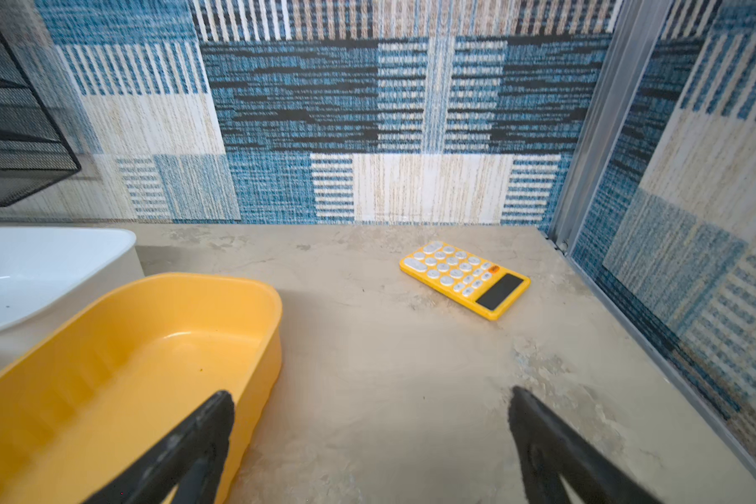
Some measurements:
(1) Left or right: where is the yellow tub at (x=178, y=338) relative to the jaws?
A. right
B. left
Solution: B
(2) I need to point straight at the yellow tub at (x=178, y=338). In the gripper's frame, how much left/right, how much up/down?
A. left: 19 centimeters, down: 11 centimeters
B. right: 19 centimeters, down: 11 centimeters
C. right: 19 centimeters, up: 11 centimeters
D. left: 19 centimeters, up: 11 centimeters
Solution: A
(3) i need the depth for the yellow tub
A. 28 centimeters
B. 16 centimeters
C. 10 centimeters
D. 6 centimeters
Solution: A
